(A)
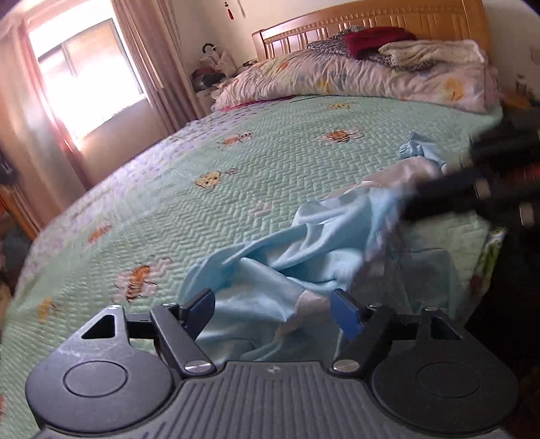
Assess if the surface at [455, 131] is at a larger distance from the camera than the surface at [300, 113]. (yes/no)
no

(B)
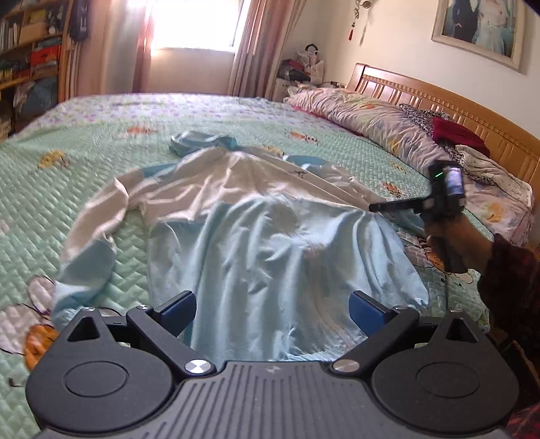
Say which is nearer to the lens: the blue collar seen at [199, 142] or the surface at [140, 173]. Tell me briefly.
Looks like the surface at [140, 173].

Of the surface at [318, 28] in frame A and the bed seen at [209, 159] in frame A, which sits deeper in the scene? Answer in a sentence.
The surface at [318, 28] in frame A lies farther out.

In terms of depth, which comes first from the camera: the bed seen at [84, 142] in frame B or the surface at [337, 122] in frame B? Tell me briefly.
The bed seen at [84, 142] in frame B, it seems.

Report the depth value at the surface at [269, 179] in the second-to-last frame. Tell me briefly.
21.2 in from the camera.

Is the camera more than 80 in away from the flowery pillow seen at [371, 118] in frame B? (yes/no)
no

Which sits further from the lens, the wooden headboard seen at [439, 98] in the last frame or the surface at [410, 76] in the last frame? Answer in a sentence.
The surface at [410, 76] in the last frame sits farther back.

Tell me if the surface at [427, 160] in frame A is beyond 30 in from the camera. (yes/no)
no

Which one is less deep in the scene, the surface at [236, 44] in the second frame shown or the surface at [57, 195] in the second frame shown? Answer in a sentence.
The surface at [57, 195] in the second frame shown is closer.

